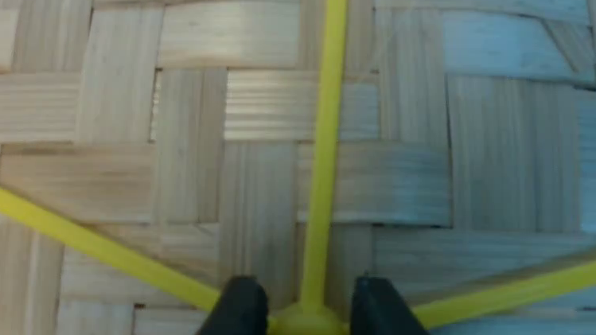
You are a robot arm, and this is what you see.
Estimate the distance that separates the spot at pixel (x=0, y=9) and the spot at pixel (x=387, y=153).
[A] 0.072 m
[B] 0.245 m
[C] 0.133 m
A
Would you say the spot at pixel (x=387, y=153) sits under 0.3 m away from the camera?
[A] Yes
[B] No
A
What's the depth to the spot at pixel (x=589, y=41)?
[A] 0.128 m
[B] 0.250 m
A
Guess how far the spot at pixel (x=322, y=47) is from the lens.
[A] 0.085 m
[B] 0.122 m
B
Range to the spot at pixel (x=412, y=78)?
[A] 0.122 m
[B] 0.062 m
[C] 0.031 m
A
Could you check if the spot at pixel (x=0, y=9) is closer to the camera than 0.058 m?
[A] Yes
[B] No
B
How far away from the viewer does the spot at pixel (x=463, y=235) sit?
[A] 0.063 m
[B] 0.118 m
B
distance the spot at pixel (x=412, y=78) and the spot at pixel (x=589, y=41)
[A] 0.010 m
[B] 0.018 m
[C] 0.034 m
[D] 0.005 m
C
